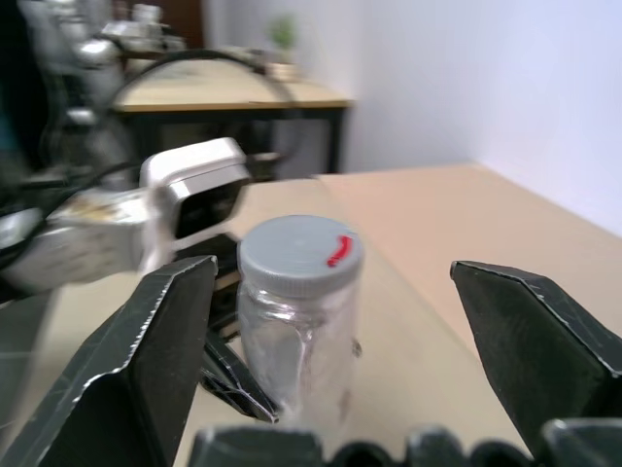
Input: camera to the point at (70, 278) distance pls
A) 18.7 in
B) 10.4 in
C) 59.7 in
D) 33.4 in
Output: B
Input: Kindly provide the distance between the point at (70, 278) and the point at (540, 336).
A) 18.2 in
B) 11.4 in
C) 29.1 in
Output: B
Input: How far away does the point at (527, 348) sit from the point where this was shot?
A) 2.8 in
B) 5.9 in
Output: A
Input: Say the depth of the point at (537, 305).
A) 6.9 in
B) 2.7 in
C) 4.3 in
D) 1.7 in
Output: B
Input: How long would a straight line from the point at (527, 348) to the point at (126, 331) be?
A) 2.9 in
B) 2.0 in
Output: A
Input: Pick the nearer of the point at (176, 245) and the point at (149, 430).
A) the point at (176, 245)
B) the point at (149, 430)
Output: B
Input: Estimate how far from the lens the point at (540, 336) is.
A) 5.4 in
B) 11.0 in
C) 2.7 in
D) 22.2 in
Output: C
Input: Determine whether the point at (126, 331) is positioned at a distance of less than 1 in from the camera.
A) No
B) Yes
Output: A
